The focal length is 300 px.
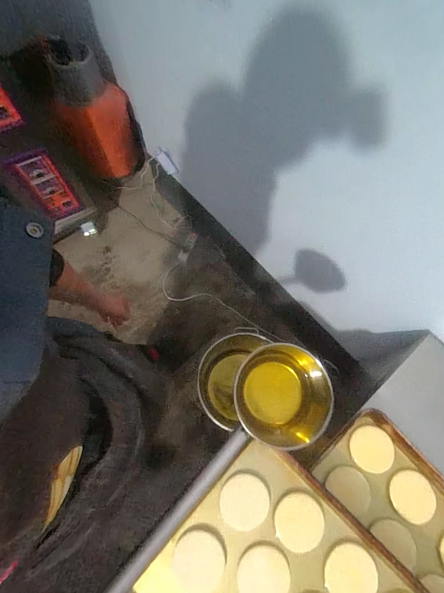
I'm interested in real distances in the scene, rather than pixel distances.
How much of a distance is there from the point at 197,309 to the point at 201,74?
1056 millimetres

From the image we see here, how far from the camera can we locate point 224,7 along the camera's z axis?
0.703 metres

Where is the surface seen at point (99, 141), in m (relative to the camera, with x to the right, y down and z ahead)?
(-0.677, -0.852, 1.642)

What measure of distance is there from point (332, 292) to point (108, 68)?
143.1cm

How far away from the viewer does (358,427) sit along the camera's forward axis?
68.0 cm

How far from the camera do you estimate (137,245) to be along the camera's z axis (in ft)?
5.772

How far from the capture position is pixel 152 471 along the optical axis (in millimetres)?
1168

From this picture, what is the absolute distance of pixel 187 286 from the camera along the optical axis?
1697 mm

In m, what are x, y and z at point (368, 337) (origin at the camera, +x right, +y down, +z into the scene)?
(0.511, 0.141, 1.039)

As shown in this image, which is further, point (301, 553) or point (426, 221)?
point (426, 221)

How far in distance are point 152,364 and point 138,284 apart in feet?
1.524

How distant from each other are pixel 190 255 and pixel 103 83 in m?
0.931

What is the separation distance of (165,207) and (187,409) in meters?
1.179

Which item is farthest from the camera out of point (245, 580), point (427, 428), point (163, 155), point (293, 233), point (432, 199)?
point (163, 155)

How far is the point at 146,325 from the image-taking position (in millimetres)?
1659

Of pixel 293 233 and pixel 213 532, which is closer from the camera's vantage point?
pixel 213 532

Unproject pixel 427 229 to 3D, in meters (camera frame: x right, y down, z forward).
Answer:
(0.541, -0.177, 0.785)

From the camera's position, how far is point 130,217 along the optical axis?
1.859m

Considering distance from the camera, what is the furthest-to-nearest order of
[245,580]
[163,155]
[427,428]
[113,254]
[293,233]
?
[113,254], [163,155], [293,233], [427,428], [245,580]

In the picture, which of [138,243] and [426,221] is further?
[138,243]

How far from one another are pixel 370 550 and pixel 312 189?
2.946 feet

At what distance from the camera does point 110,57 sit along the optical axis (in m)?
1.309

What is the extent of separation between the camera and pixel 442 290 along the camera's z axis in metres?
0.834
